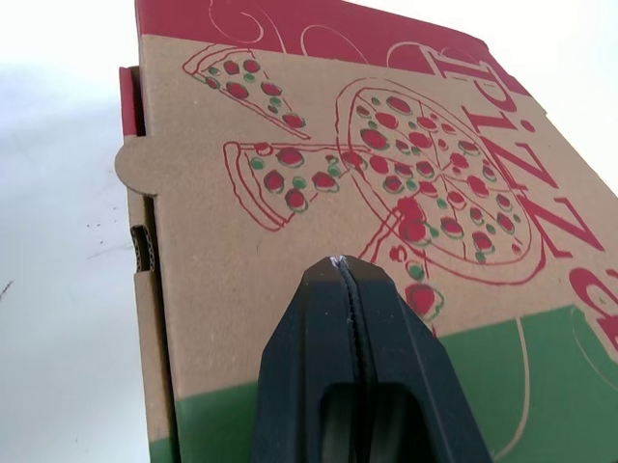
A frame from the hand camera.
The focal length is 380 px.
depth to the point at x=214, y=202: 10.6 cm
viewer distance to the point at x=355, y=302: 7.6 cm
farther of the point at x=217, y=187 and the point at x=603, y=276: The point at x=603, y=276
